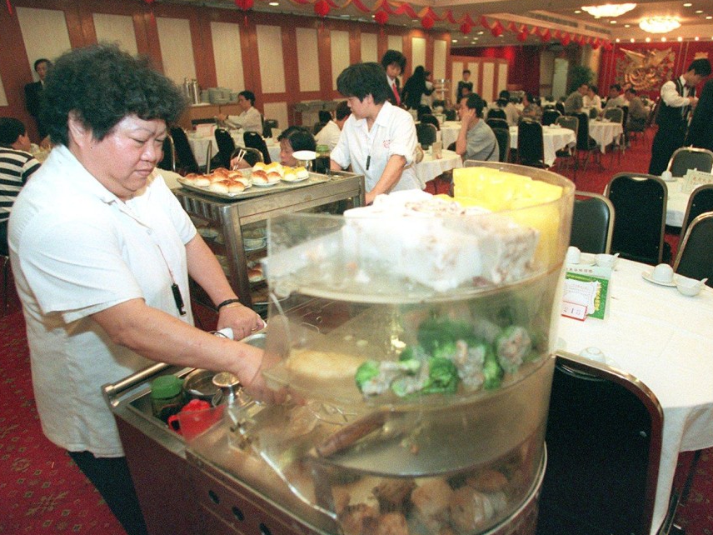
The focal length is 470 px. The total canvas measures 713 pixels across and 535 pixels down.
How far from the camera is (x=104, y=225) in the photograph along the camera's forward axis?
1.12 m

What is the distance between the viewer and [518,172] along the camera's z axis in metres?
1.10

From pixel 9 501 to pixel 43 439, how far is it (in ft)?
1.34

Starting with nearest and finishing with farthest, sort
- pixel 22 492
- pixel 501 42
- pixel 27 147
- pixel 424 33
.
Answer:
1. pixel 22 492
2. pixel 27 147
3. pixel 424 33
4. pixel 501 42

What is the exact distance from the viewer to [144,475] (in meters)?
1.22

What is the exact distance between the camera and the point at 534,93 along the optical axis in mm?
20048

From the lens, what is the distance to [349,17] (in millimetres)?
10882

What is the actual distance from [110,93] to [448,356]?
36.4 inches

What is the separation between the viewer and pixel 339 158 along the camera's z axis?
3.25 meters

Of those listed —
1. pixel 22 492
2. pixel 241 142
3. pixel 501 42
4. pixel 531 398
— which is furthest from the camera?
pixel 501 42

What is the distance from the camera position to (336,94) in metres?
11.4

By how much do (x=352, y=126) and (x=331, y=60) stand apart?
8771 millimetres

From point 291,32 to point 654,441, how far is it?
10.8 meters

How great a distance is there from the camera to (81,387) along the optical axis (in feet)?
4.28

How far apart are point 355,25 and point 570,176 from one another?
21.1 feet

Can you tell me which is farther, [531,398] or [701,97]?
[701,97]

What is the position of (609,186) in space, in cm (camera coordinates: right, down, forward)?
(165, -53, 301)

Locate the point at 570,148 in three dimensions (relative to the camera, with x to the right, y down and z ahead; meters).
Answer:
(3.78, -2.10, 8.19)

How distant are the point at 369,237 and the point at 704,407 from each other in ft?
3.79

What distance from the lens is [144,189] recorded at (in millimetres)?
1358

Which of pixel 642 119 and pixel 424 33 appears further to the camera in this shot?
pixel 424 33

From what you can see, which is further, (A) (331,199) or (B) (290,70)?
(B) (290,70)

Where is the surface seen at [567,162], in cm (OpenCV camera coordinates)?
(415, -207, 911)
